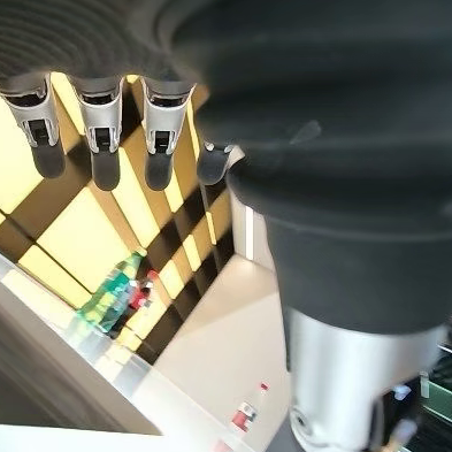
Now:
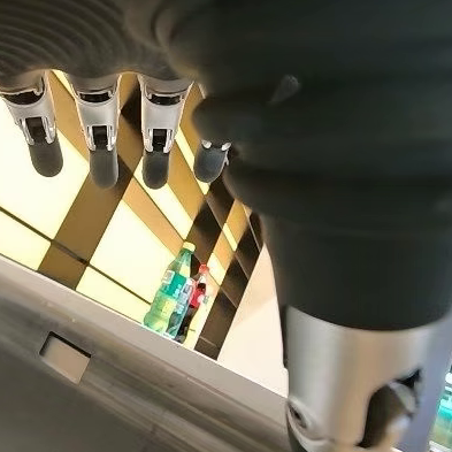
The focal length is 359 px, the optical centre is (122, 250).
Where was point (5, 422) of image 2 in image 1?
out of view
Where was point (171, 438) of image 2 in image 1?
[2, 387]
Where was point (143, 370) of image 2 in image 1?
[1, 330]
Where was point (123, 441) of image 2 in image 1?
out of view
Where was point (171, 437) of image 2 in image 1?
[3, 387]
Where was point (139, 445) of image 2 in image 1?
out of view
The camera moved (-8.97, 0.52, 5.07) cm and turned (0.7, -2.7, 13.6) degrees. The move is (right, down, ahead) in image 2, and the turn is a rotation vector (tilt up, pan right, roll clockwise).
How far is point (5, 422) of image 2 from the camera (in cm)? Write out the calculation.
Match in image 1: out of view, so can't triangulate
Depth by eye ≈ 32.6 cm
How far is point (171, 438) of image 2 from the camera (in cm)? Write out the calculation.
Match in image 1: (2, 387)
Lens distortion: small
With the camera's turn undone = (2, 387) rotated by (-0.7, 2.7, -13.6) degrees = (55, 413)
Parallax in x = 55 - 171 = -116 px
Pixels from centre = 55 - 122 = -67 px
Depth = (focal length × move right - pixels from centre × move ahead) / parallax = (359 × (-8.97) - (-67) × 5.07) / (-116) = (-3220.23 - (-339.69)) / (-116) = -2880.54 / (-116) = 24.8 cm
